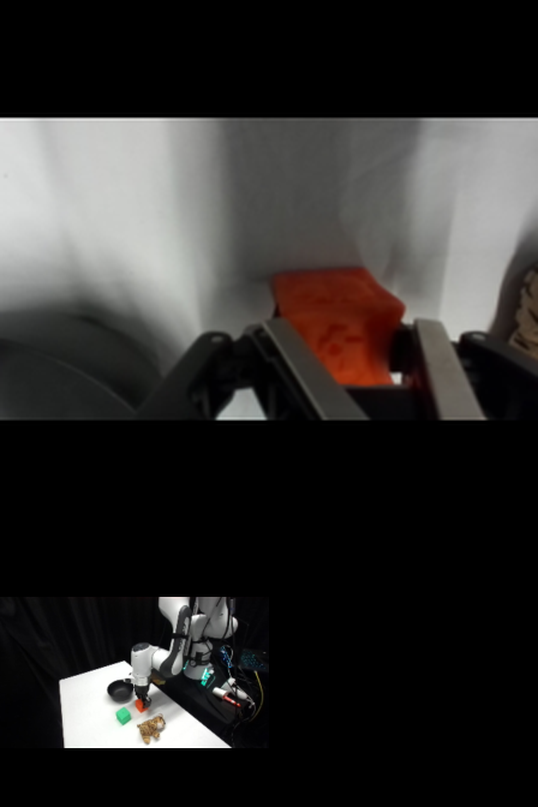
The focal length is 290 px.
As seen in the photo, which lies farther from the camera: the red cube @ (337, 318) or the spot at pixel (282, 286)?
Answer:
spot at pixel (282, 286)
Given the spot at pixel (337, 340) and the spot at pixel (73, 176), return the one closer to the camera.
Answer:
spot at pixel (337, 340)
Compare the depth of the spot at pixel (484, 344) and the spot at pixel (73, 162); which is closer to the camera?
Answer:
spot at pixel (484, 344)
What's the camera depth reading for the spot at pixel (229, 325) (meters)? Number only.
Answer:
0.18
